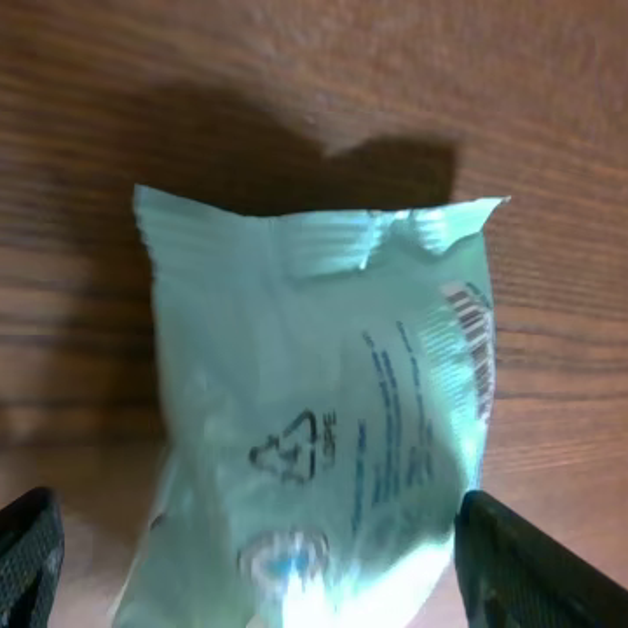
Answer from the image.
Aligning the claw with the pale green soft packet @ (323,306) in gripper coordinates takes 1 cm right and 3 cm up.
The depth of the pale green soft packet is 10 cm.
